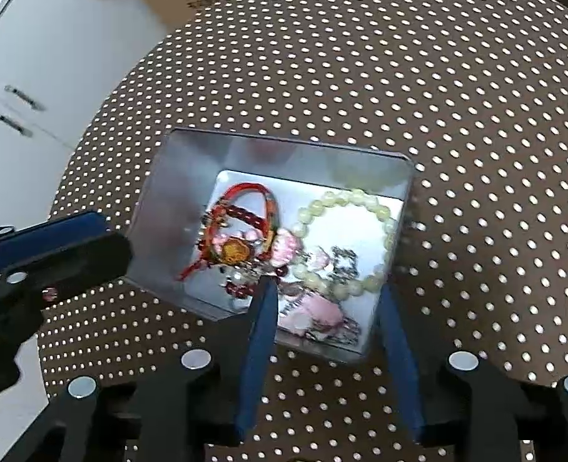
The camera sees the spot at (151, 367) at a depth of 249 mm.
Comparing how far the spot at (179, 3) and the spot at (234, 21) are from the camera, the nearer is the spot at (234, 21).
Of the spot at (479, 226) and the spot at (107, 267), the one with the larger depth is the spot at (479, 226).
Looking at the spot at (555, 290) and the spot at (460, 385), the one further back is the spot at (555, 290).
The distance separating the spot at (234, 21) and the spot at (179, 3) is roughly 804 mm.
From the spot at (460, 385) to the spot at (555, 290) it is 150 mm.
